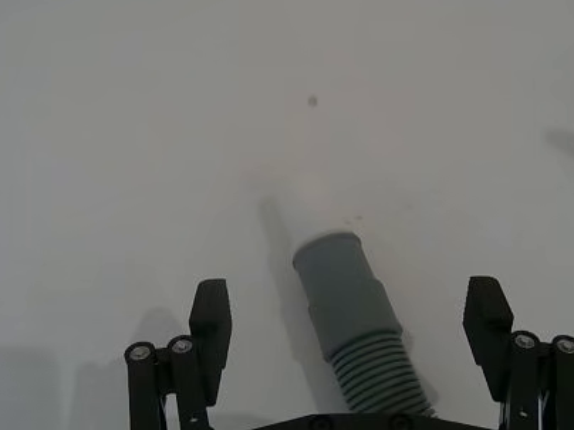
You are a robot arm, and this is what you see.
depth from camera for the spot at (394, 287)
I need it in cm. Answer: Around 18.9 centimeters.
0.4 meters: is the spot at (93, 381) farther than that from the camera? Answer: No.
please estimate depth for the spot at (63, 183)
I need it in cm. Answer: Around 22.4 centimeters.
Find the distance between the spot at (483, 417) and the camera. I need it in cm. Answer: Around 16.8 centimeters.
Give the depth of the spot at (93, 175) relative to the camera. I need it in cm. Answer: Around 22.4 centimeters.
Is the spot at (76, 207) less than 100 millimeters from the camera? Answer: No.
